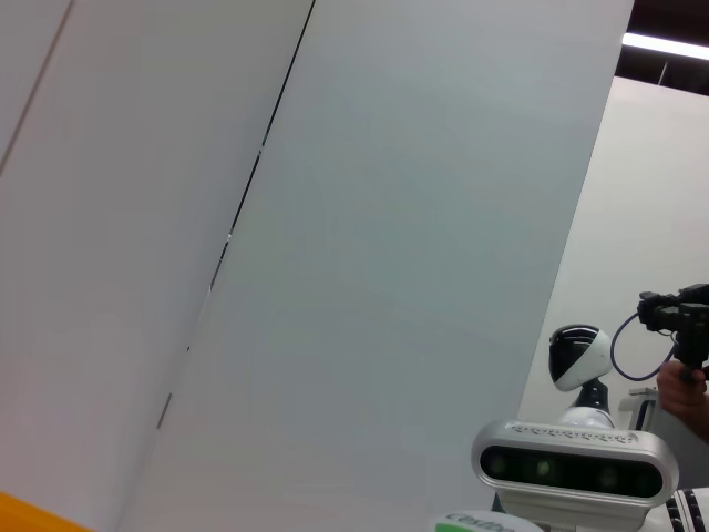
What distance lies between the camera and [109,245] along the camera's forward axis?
60.3 cm

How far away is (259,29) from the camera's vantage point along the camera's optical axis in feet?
2.535

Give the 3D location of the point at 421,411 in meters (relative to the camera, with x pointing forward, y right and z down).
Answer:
(0.789, 0.087, 0.167)

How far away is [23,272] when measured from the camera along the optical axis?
50.7cm

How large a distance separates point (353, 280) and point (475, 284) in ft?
0.483

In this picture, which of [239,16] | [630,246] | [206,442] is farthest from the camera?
[630,246]

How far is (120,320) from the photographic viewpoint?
26.06 inches

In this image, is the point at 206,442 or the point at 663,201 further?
the point at 663,201

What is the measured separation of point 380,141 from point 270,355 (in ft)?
0.994

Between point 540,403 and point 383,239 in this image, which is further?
point 540,403

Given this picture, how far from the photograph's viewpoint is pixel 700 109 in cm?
277.8

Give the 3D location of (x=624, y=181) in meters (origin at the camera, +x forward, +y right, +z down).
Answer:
(2.740, 1.115, -0.353)

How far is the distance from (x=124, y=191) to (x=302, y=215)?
0.288m

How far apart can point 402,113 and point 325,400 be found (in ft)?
1.226

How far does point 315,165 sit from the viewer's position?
2.834 feet

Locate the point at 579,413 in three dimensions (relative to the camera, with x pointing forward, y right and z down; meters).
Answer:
(1.963, 0.671, 0.420)

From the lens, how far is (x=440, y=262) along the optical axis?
0.820 metres

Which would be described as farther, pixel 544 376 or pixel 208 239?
pixel 544 376

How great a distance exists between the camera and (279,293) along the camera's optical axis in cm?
83.6

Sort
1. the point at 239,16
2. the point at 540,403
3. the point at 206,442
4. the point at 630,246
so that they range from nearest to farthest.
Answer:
the point at 239,16 → the point at 206,442 → the point at 540,403 → the point at 630,246

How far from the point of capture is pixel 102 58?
52.2 centimetres

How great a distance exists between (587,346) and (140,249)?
1.709 m

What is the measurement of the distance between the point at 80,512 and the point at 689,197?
103.64 inches
